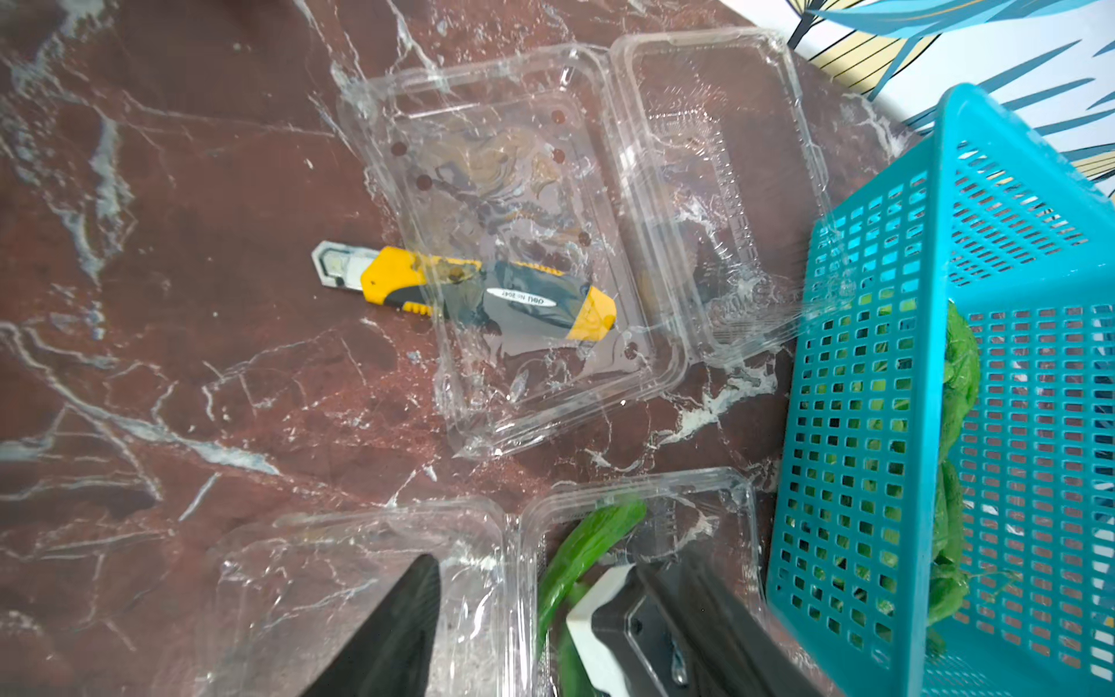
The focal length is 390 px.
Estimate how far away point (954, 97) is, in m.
0.214
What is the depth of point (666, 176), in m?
0.275
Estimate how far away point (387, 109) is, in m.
0.213
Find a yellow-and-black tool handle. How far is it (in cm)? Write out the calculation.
Position in the image: (520, 296)
Opposite edges: (318, 273), (616, 309)
Size in pixels = √((616 - 318)² + (309 - 273)²) = 300 px
True size ≈ 15.6 cm
Depth = focal length × true size / size in pixels = 390 × 15.6 / 300 = 20.3 cm
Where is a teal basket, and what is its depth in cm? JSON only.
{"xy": [981, 223], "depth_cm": 28.2}
